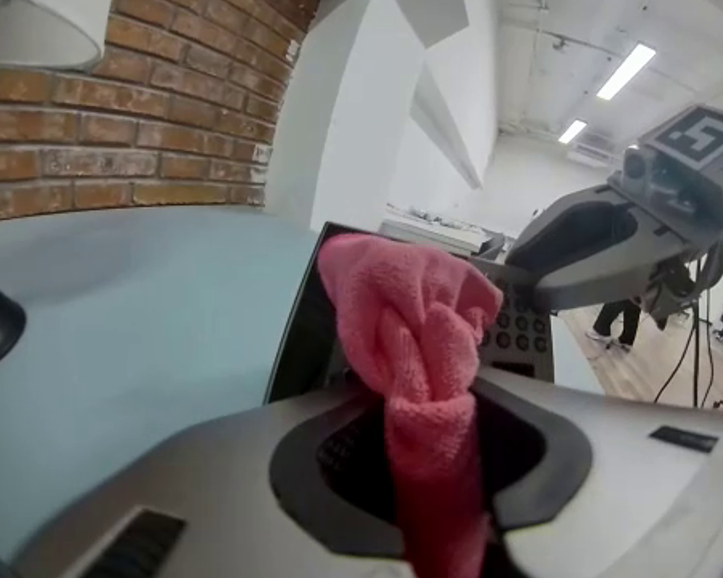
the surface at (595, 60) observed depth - 44 in
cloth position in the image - (405, 307)
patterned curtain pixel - Not found
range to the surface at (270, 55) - 18 in
